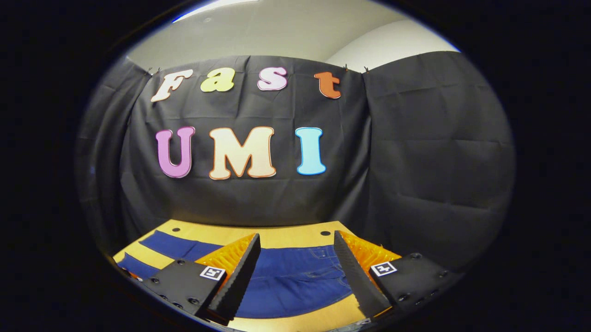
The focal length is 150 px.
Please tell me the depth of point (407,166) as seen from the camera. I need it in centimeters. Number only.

68.3

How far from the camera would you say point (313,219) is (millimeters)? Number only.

842

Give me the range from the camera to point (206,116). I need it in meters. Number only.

0.637

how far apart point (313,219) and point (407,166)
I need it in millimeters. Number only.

670

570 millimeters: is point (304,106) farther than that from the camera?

Yes.

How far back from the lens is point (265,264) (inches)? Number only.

16.4

